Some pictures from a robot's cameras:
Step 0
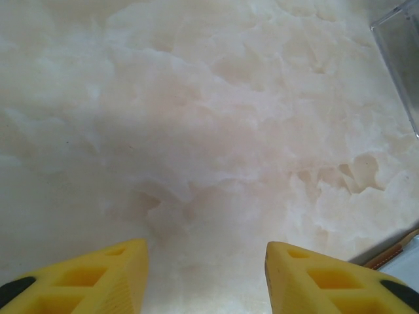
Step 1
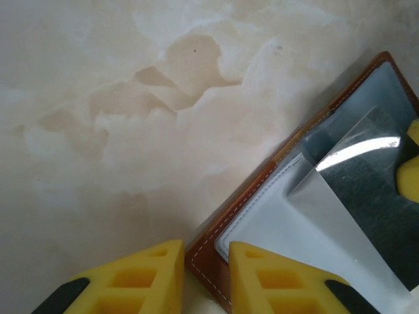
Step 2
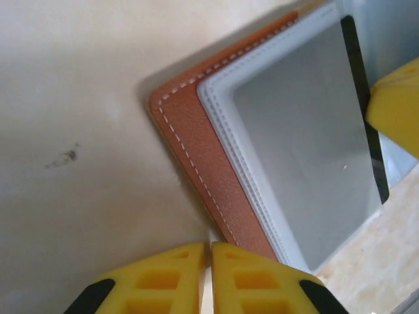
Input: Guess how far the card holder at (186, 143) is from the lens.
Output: 73 millimeters
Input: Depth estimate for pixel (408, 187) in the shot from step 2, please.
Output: 162 millimeters
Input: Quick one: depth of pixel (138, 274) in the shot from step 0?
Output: 83 millimeters
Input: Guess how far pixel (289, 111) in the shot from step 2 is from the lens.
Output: 85 millimeters
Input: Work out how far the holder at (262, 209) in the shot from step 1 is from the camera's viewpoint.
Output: 108 millimeters
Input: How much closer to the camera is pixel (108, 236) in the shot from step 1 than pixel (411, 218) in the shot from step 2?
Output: 86 millimeters
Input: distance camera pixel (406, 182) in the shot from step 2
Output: 159 millimeters
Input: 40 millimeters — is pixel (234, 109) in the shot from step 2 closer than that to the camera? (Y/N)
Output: N
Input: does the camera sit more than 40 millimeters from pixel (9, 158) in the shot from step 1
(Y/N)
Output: Y
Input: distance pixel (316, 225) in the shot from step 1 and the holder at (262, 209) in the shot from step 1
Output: 26 millimeters
